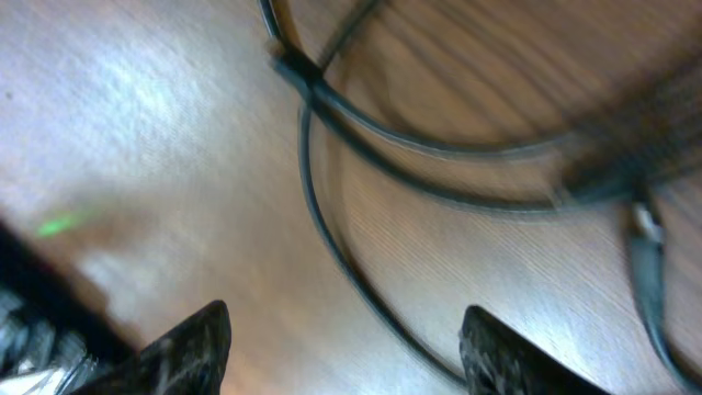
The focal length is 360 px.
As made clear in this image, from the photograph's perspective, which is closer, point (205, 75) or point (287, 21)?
point (287, 21)

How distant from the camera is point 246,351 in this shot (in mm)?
262

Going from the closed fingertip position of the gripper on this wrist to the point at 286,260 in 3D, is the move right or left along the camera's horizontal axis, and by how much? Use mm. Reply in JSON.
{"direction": "left", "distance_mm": 38}

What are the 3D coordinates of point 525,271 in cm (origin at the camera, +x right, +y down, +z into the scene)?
(8.6, 3.6, 17.0)

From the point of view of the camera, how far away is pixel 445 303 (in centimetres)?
19.1

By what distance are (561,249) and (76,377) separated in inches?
15.00

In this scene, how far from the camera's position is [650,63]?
131 mm

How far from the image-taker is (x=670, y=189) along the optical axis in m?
0.140

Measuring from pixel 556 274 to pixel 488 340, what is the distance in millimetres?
111

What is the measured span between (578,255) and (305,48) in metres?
0.161

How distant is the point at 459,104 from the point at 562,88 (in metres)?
0.041

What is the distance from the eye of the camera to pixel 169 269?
0.869 feet

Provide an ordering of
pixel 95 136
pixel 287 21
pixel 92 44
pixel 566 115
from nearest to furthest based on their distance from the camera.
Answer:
pixel 566 115, pixel 287 21, pixel 92 44, pixel 95 136

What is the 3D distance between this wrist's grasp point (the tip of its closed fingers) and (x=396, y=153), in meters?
0.102

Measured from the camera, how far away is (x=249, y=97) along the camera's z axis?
197 mm

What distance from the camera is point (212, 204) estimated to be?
0.230 metres

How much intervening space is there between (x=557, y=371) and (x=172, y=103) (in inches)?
9.04

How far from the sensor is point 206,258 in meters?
0.247

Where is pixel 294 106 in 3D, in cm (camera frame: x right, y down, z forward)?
(-2.8, -4.7, 18.8)

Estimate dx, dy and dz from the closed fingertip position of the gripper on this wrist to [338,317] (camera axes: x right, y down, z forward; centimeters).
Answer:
(-0.6, 4.0, 12.6)

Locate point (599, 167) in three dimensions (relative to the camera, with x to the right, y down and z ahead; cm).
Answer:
(10.5, -1.2, 14.7)

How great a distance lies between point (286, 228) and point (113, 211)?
152mm

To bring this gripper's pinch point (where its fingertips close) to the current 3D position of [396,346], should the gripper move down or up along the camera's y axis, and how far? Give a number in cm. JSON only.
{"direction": "down", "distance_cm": 5.4}

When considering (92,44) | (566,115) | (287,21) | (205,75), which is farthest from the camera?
(92,44)

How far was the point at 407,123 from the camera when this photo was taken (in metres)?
0.170

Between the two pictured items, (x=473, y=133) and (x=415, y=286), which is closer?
(x=473, y=133)
